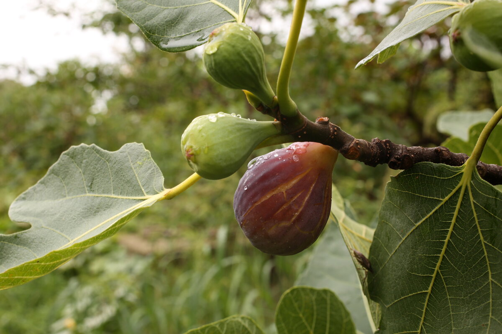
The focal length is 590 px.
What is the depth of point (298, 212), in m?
0.265
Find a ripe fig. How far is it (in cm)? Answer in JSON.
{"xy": [286, 197], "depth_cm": 26.4}
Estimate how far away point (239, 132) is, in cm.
24.1
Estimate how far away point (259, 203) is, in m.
0.265
